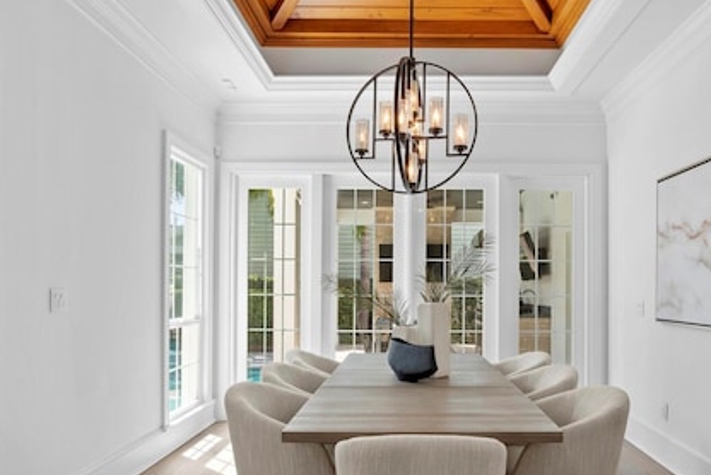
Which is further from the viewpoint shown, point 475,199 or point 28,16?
point 475,199

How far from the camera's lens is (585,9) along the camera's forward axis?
14.1ft

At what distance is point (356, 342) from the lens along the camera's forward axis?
5.71 meters

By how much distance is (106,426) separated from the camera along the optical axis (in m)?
3.73

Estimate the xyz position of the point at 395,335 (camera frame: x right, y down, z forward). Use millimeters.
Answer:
(208, 506, 3363)

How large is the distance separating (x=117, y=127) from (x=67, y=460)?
1.86 meters

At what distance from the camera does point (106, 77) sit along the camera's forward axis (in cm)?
388

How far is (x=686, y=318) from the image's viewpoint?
151 inches

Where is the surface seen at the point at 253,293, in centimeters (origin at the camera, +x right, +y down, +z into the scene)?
(-87, 49, 581)

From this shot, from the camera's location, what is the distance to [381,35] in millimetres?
5260

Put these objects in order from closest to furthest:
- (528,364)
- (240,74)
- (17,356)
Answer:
(17,356) < (528,364) < (240,74)

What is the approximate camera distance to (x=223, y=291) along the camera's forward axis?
18.6 ft

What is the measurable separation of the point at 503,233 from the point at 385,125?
2.51 m

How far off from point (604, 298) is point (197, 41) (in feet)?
12.1

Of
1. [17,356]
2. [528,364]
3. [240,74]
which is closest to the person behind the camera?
[17,356]

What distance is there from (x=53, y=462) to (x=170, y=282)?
1.76m

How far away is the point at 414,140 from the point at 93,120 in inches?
68.9

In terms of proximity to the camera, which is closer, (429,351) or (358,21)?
(429,351)

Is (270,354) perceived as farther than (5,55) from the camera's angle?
Yes

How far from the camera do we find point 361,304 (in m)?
5.72

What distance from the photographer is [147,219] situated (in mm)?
4425

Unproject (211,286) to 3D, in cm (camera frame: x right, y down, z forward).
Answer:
(-120, 42, 563)

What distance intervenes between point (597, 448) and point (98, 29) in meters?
3.28
